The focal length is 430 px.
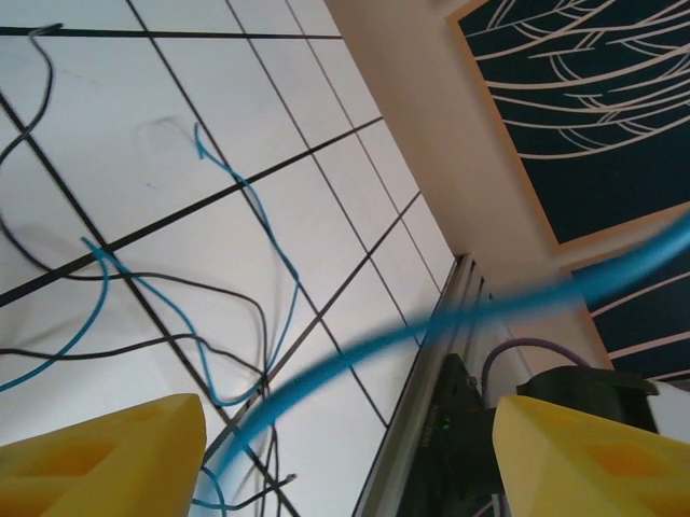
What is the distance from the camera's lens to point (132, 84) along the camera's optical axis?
22.4 cm

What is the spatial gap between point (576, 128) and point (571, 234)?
0.438ft

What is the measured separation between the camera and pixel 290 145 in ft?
1.077

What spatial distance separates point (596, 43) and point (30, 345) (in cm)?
55.9

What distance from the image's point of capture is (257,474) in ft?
0.684

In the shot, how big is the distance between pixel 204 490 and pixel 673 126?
22.17 inches

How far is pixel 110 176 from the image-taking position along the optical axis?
197mm

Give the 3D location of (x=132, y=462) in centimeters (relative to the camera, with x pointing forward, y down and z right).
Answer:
(6.5, 3.1, -3.2)

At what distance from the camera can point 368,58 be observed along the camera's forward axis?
0.543 m

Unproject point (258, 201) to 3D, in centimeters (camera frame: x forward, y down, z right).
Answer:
(27.6, -3.8, -5.5)

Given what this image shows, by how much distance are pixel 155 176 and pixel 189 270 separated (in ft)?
0.171

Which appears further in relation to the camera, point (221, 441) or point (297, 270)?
point (297, 270)

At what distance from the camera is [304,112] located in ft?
1.185

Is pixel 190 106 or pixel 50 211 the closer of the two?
pixel 50 211

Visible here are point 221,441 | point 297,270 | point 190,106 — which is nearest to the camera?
point 221,441

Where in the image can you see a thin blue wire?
(485, 309)

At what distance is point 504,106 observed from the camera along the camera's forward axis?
51.4 cm

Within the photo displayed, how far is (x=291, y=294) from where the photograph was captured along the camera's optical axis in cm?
27.3
